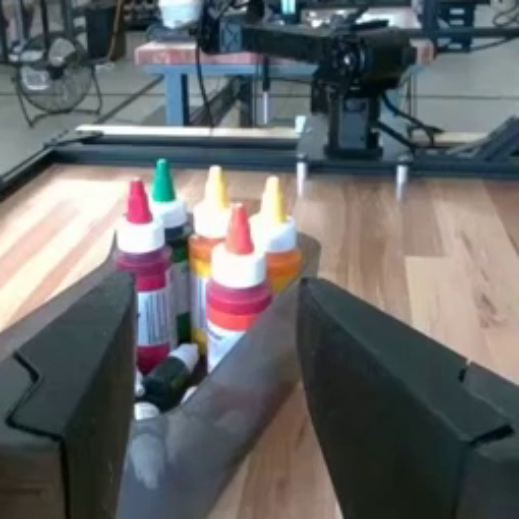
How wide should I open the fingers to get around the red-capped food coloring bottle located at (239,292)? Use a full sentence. From the image, the width of the red-capped food coloring bottle located at (239,292) is estimated at 32 millimeters.
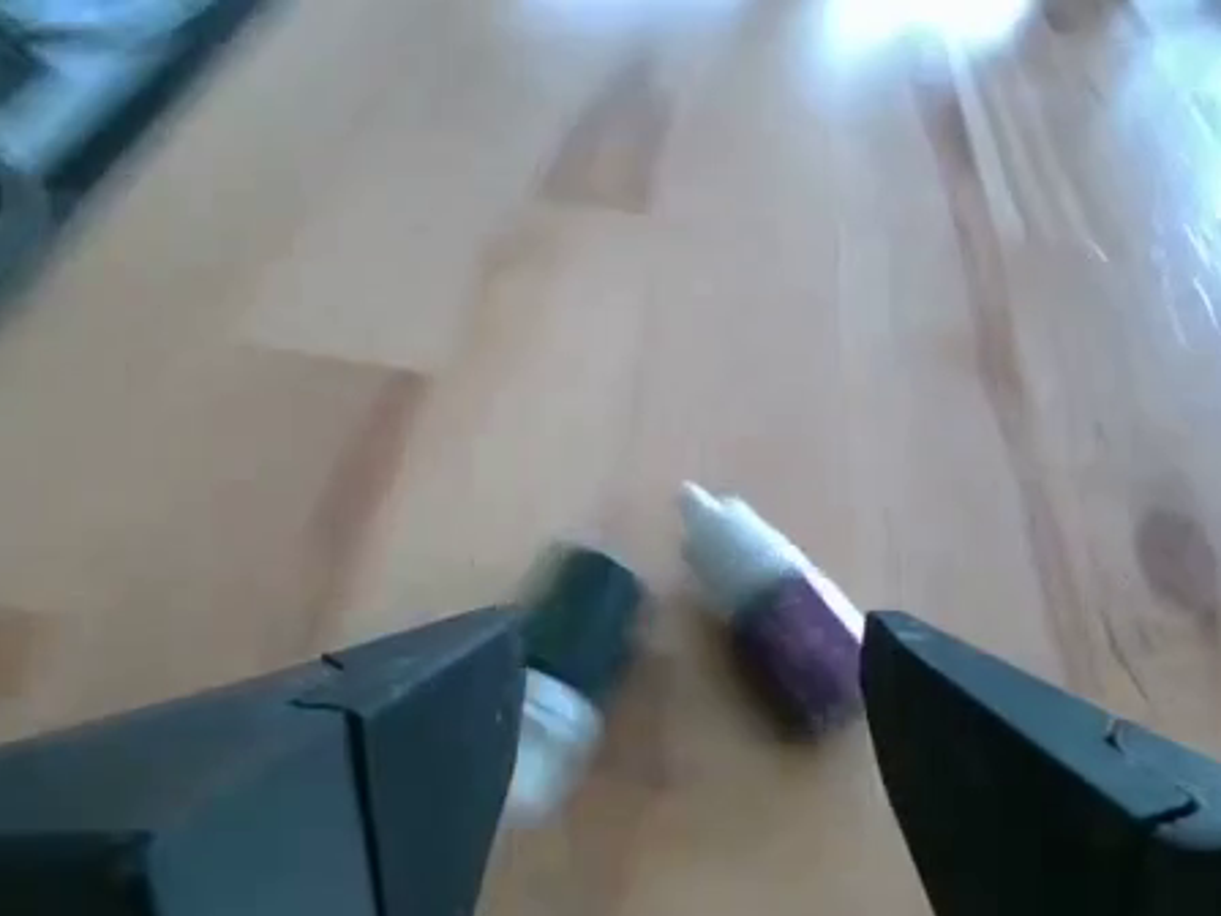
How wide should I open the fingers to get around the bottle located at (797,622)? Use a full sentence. From the image, the width of the bottle located at (797,622) is estimated at 17 millimeters.
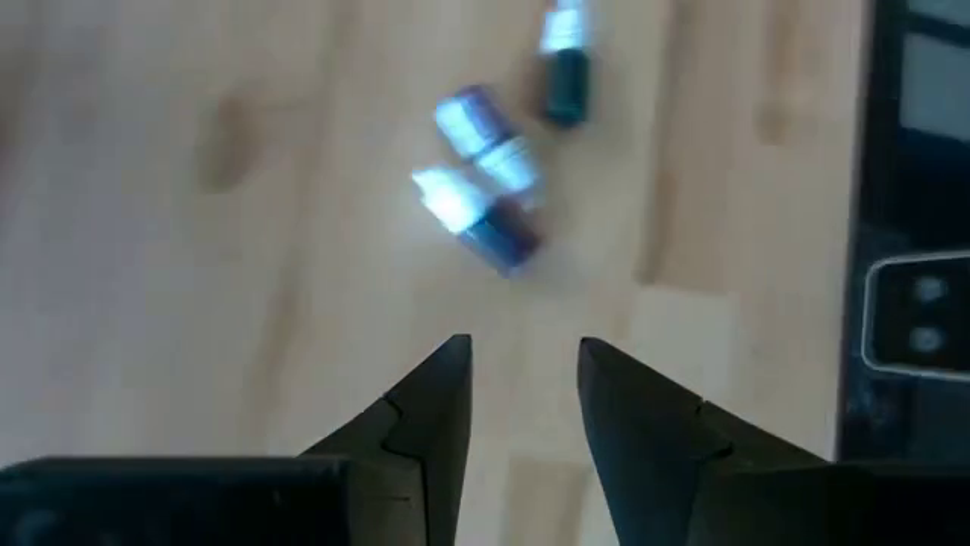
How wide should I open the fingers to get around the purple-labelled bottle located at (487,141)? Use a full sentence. From the image, the width of the purple-labelled bottle located at (487,141) is estimated at 19 millimeters.
